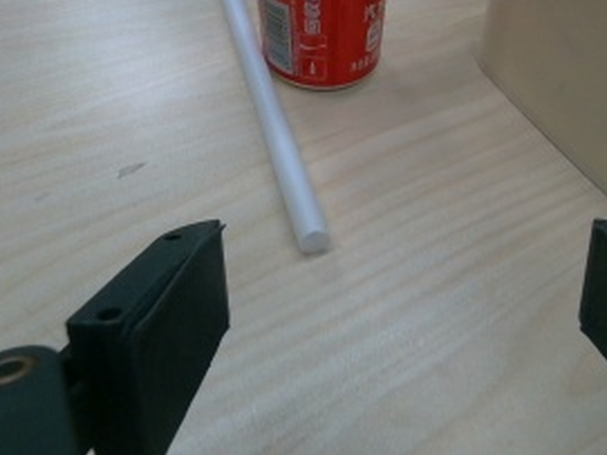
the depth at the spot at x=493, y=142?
20.8cm from the camera.
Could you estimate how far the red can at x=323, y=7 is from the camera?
Maybe 19.1cm.
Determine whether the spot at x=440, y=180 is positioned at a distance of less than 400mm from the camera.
yes
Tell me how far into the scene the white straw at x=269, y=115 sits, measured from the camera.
Approximately 21.2cm.
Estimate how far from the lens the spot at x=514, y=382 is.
Estimated at 15.0cm.
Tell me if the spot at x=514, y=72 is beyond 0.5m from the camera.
no
